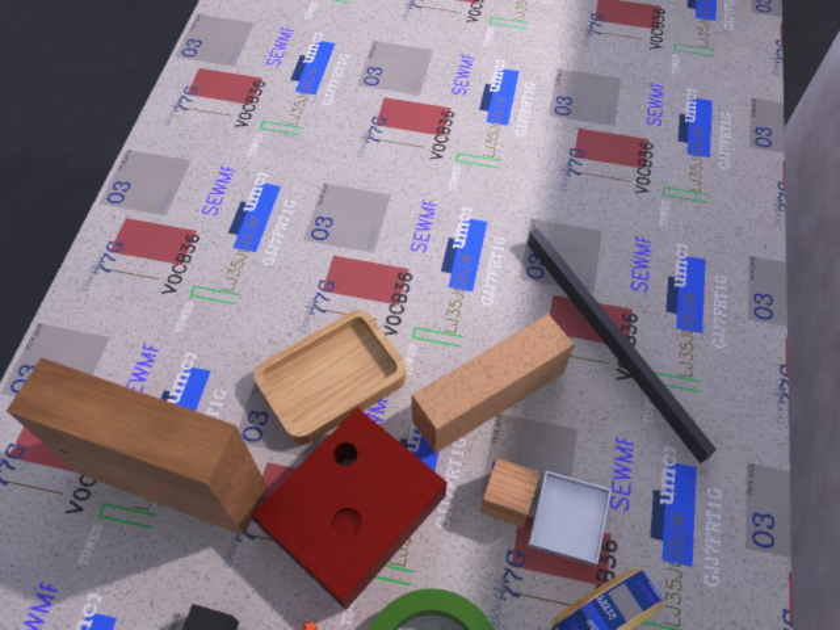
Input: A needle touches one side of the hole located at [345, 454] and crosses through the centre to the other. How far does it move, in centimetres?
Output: 2
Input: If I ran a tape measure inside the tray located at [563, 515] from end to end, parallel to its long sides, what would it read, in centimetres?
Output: 6
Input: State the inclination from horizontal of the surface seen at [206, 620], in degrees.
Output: 0
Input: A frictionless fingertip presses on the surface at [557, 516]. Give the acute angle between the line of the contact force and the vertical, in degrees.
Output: 0
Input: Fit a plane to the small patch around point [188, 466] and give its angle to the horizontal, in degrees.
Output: 0
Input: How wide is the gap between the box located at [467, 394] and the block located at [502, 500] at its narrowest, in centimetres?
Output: 4
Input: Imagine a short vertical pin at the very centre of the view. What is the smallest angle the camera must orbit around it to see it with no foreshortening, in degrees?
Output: 60
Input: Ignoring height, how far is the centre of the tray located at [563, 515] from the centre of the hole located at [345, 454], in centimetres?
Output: 20
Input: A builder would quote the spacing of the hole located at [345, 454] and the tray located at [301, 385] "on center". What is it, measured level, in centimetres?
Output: 9
